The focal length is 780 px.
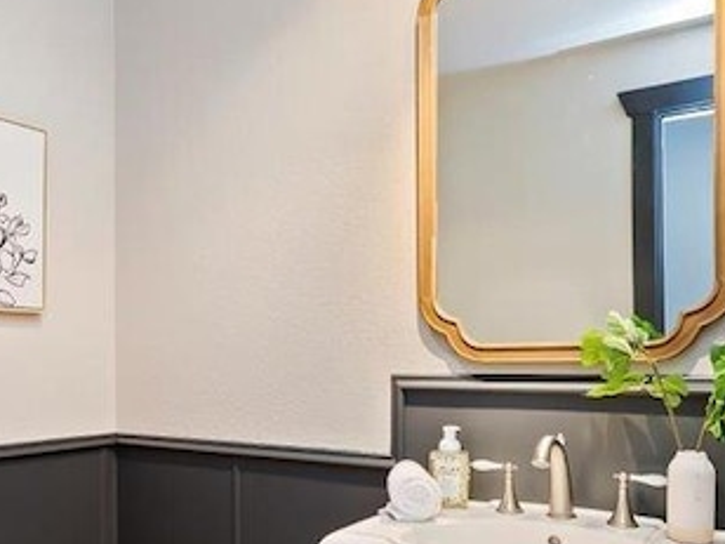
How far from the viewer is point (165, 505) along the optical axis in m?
2.24

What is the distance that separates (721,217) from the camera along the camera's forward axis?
156 cm

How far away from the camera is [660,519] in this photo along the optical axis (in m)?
1.55

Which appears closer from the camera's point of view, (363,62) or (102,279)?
(363,62)

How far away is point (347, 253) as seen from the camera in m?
1.99

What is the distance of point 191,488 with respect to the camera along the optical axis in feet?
7.18

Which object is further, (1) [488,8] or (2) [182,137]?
(2) [182,137]

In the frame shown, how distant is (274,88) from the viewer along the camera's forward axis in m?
2.16

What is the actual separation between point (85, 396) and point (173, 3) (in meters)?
1.23

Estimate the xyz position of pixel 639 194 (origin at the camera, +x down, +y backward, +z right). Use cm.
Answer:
(-15, -165, 54)

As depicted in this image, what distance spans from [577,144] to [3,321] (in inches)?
60.7

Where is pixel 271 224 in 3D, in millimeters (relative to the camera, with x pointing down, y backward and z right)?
(-123, -2125, -253)

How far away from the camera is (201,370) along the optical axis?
7.27 feet

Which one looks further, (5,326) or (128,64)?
(128,64)

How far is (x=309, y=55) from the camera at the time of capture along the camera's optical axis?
2107 mm

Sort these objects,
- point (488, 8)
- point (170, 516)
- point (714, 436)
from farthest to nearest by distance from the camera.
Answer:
1. point (170, 516)
2. point (488, 8)
3. point (714, 436)

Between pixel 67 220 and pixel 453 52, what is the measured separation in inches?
48.1

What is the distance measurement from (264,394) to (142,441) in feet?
1.62

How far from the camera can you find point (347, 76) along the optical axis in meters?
2.04

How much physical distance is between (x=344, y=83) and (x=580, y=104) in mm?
594

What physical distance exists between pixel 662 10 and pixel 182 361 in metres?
1.48

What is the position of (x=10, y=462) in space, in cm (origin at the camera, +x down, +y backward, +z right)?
(53, -204, -99)

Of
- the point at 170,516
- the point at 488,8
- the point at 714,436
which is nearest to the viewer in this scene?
the point at 714,436
